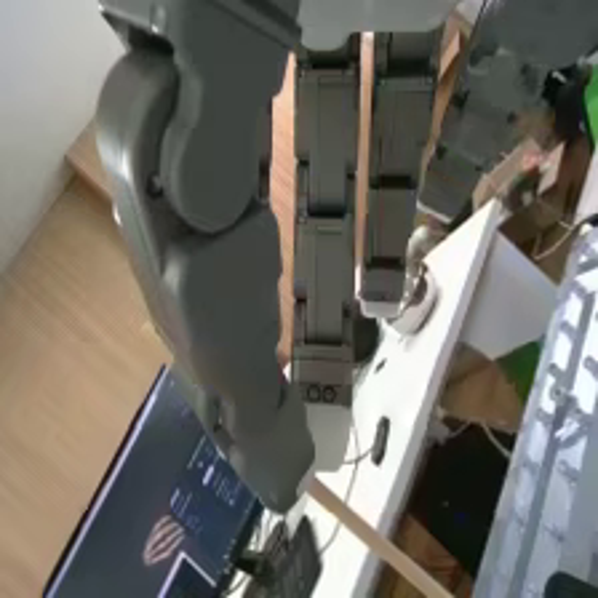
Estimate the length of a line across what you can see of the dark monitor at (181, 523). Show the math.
Actual span ≈ 33.0 cm
Opposite edges: (102, 481), (238, 554)
Apparent span = √((238 - 102)² + (554 - 481)²) = 154 px
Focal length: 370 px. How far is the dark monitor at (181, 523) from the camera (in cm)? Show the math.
Depth = focal length × actual span / apparent span = 370 × 33.0 / 154 = 79.3 cm
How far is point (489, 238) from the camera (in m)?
0.632
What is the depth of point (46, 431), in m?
2.320
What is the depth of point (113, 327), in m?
2.510
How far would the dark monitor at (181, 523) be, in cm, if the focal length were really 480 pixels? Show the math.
Depth = focal length × actual span / apparent span = 480 × 33.0 / 154 = 102.9 cm
